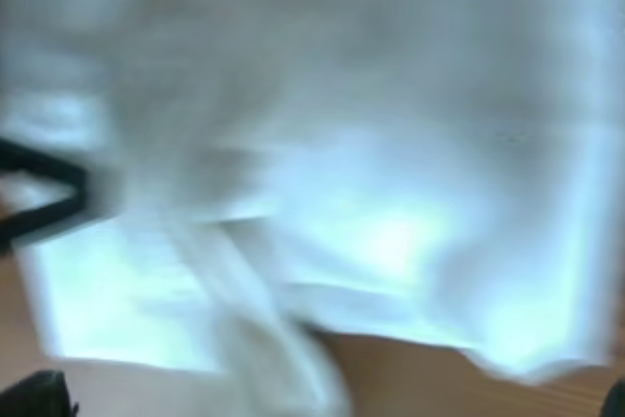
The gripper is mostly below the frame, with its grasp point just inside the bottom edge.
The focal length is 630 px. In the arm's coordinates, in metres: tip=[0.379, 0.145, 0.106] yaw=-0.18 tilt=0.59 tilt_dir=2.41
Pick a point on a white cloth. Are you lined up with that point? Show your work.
White cloth: pixel (324, 18)
Spot straight below the gripper: (520, 248)
Offset right in the image ~ -0.069 m
Offset up in the image ~ 0.073 m
Image right, in the arm's axes = (cos(yaw), sin(yaw)) = (cos(-0.18), sin(-0.18)) = (0.984, -0.179)
Image up, in the arm's axes = (-sin(yaw), cos(yaw)) = (0.179, 0.984)
Move = offset right * image right + offset up * image up = -0.069 * (0.984, -0.179) + 0.073 * (0.179, 0.984) = (-0.055, 0.084) m
Goal = tip + move = (0.379, 0.145) + (-0.055, 0.084) = (0.324, 0.229) m
Distance to move = sqrt((-0.055)**2 + 0.084**2) = 0.100 m
Lined up (within 0.02 m)? 0.100 >= 0.02, so no
